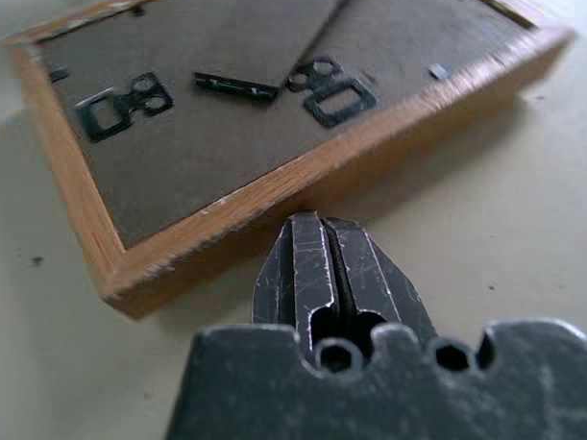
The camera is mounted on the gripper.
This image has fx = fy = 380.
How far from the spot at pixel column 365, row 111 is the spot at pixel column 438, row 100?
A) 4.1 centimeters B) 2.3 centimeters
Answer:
B) 2.3 centimeters
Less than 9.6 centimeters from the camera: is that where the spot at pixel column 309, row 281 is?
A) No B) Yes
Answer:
B) Yes
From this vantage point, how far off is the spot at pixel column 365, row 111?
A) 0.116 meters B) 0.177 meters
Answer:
A) 0.116 meters
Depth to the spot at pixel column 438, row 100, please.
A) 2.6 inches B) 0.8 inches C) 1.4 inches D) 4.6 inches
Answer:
D) 4.6 inches
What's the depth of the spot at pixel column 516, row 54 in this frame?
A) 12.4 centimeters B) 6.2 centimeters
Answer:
A) 12.4 centimeters
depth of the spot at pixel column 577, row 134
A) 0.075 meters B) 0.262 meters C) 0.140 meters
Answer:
C) 0.140 meters
